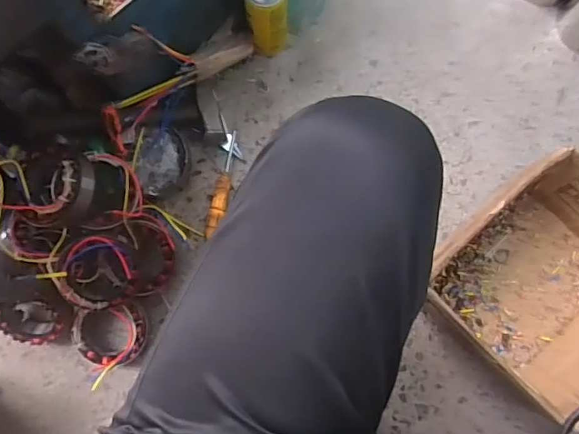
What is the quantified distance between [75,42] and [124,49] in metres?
0.061

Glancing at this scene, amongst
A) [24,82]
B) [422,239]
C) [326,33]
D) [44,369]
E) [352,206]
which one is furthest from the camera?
[326,33]

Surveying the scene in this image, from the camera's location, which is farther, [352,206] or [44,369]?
[44,369]

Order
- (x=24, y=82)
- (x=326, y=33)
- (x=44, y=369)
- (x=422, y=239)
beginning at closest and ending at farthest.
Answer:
1. (x=422, y=239)
2. (x=24, y=82)
3. (x=44, y=369)
4. (x=326, y=33)

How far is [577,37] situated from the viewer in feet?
2.758

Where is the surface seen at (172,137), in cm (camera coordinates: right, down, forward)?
(-18.8, -12.8, 79.4)

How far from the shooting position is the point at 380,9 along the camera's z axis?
0.865 meters

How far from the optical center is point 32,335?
75.7cm

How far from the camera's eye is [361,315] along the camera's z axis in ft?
1.117

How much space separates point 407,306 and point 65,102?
566 mm

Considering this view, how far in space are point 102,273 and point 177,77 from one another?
325 mm

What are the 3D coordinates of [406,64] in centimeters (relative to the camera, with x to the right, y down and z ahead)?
(20.2, -26.1, 84.3)

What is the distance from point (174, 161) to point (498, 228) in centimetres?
54.0

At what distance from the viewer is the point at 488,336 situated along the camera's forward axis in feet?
2.550

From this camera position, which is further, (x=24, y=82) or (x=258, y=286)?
(x=24, y=82)

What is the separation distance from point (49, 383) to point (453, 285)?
0.663 metres

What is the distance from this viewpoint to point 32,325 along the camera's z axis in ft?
2.535

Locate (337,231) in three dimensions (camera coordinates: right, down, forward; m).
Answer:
(0.033, 0.010, 0.332)

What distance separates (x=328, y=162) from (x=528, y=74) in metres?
0.676

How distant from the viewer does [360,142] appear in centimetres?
33.0

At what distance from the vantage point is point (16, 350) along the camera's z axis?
2.555 feet

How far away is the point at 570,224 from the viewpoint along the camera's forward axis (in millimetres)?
787

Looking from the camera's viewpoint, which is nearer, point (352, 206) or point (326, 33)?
point (352, 206)
